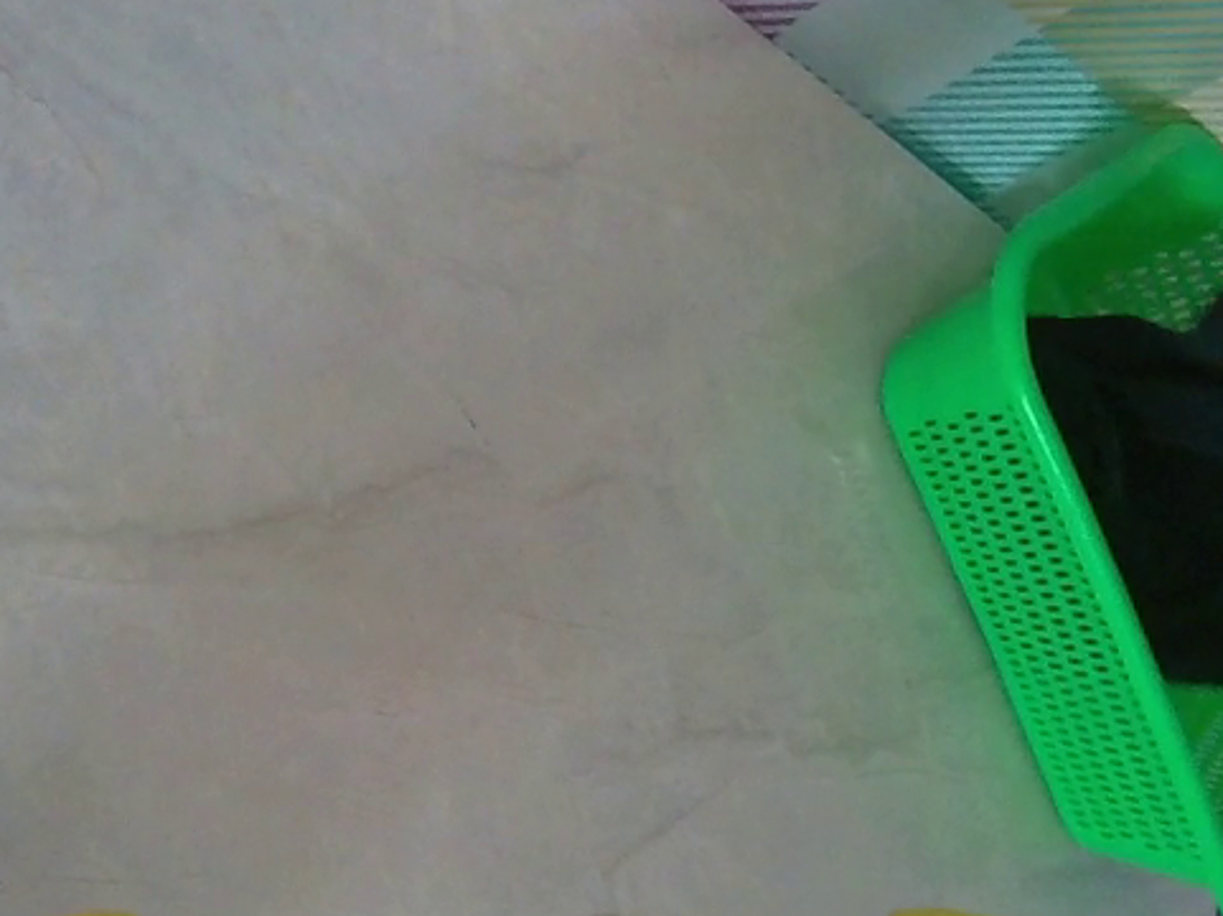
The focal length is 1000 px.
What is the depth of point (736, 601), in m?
0.441
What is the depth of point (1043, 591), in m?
0.465
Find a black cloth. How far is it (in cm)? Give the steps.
Position in the image: (1198, 431)
Opposite edges: (1179, 334), (1179, 680)
Size in pixels = 680 - 334 = 346 px
Actual size ≈ 17.4 cm
Depth = focal length · actual size / size in pixels = 1000 · 17.4 / 346 = 50.3 cm
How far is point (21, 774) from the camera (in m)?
0.287
